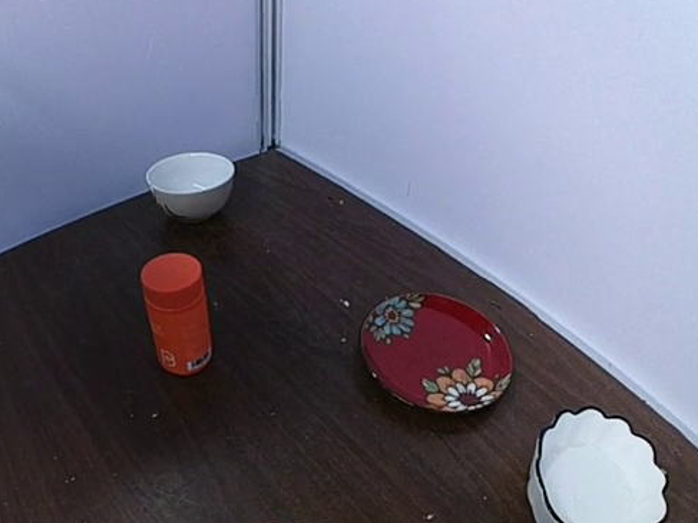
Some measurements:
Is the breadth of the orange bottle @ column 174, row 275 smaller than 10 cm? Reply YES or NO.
YES
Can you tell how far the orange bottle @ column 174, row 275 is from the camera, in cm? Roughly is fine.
approximately 39 cm
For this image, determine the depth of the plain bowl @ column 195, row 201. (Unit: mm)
approximately 585 mm
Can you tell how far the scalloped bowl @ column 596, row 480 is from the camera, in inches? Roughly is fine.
approximately 14 in
